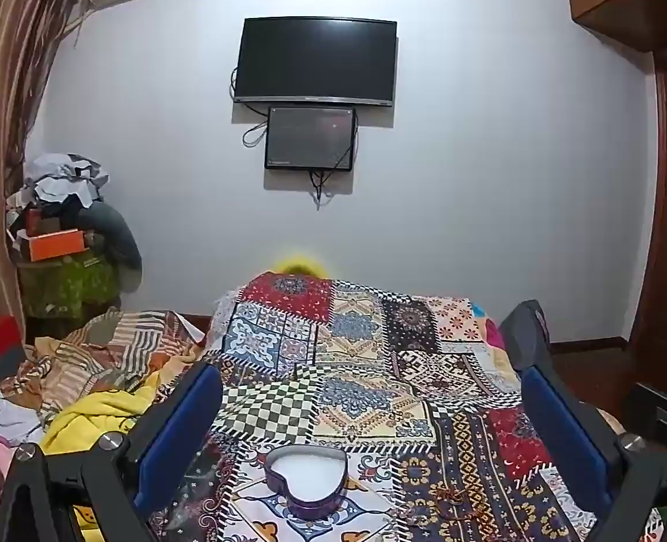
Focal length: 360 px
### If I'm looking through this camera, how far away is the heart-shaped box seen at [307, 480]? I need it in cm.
about 36.2 centimeters

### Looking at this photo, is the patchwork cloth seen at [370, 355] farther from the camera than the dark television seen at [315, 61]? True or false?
false

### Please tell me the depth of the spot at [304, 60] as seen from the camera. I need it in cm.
about 141.4 centimeters

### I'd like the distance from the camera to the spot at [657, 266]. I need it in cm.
about 147.6 centimeters

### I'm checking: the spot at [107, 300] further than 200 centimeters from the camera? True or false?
false

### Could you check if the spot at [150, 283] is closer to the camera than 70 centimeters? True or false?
false

